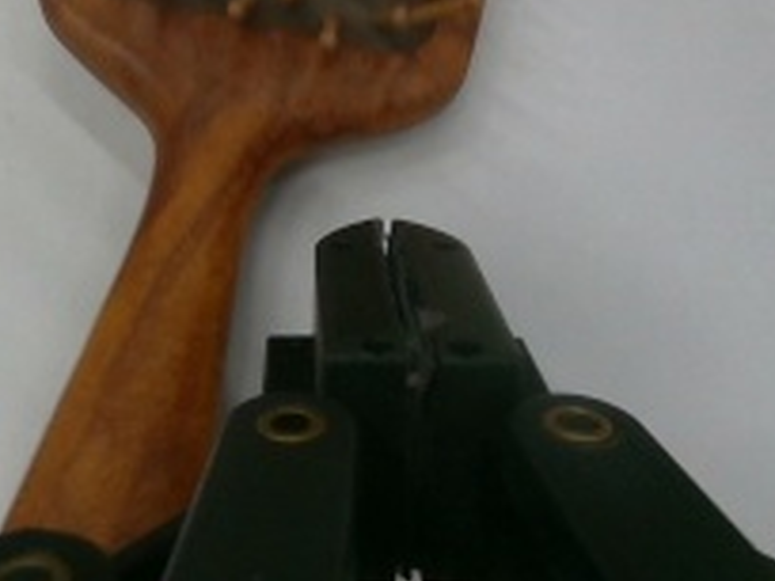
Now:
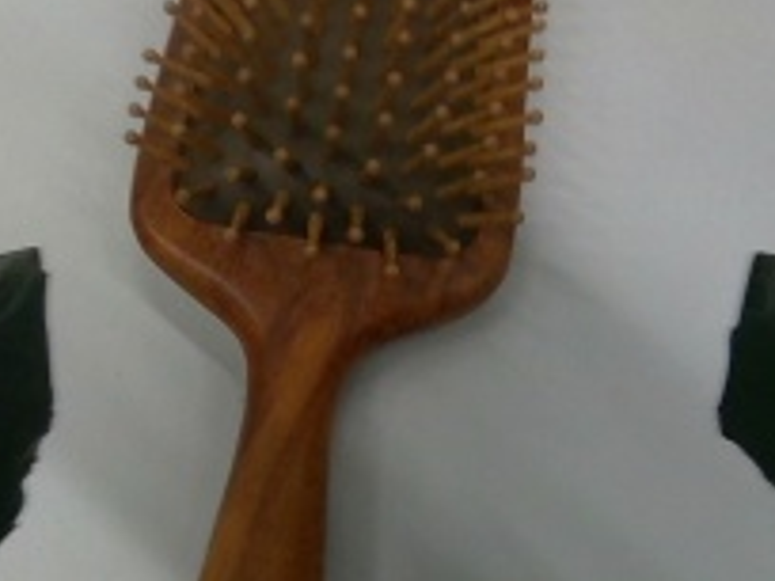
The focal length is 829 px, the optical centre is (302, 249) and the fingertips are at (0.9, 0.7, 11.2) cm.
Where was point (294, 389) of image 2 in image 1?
[206, 174]
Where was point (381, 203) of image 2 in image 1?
out of view
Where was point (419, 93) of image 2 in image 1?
out of view
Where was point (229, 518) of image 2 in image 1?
[115, 307]
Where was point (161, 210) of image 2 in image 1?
out of view
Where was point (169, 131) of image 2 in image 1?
out of view
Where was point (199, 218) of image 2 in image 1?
out of view
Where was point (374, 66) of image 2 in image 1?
out of view
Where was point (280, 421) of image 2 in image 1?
[185, 206]
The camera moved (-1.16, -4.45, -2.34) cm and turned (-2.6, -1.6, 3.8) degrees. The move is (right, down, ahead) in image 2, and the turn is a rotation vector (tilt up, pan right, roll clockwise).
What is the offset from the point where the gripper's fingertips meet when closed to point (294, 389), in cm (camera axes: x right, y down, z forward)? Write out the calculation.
Same point in image 1: (206, 174)
Lens distortion: small
With the camera's turn undone = (206, 174) rotated by (2.6, 1.6, -3.8) degrees = (223, 142)
Shift in y = 142 - 389 = -247 px
Pixels from centre = 142 - 249 = -107 px
Depth = (focal length * move down - pixels from centre * move ahead) / shift = (829 * (-4.45) - (-107) * (-2.34)) / (-247) = (-3689.05 - 250.38) / (-247) = -3939.43 / (-247) = 15.9 cm
Right of the camera = (x - centre x) * depth / focal length = (294 - 302) * 15.9 / 829 = -0.2 cm
Down from the camera = (y - centre y) * depth / focal length = (389 - 249) * 15.9 / 829 = 2.7 cm
Offset = (right, down, depth) - fingertips = (-0.2, 2.7, 15.9) - (0.9, 0.7, 11.2) = (-1.1, 2.0, 4.7) cm
Between the fingers? no
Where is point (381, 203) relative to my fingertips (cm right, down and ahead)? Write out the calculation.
Same point in image 1: out of view, so can't triangulate
Depth by eye ~ 16.8 cm
Right of the camera = (x - centre x) * depth / focal length = (381 - 302) * 16.8 / 829 = 1.6 cm
Down from the camera = (y - centre y) * depth / focal length = (203 - 249) * 16.8 / 829 = -0.9 cm
Offset = (right, down, depth) - fingertips = (1.6, -0.9, 16.8) - (0.9, 0.7, 11.2) = (0.7, -1.6, 5.6) cm
Between the fingers? no
